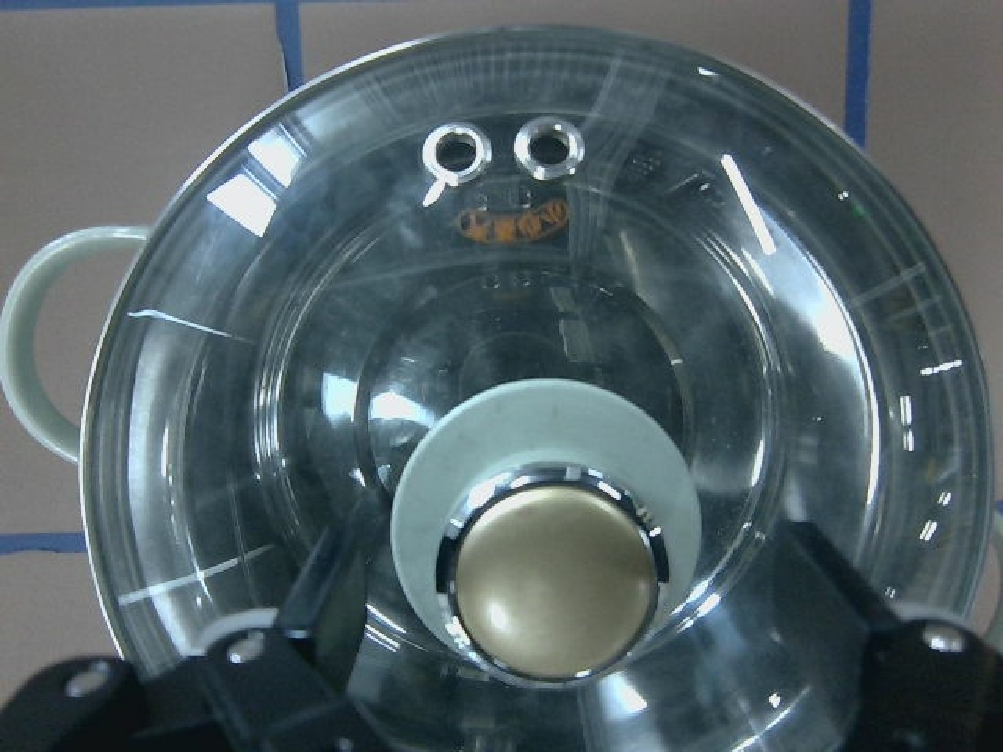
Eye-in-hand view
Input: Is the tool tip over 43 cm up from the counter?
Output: No
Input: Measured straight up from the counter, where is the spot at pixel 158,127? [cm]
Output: 0 cm
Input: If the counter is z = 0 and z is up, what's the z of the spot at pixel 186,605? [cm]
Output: 14 cm
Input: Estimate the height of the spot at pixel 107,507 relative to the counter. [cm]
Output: 14 cm
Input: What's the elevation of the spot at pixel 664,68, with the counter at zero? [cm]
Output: 14 cm
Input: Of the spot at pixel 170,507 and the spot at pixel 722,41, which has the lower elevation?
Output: The spot at pixel 722,41
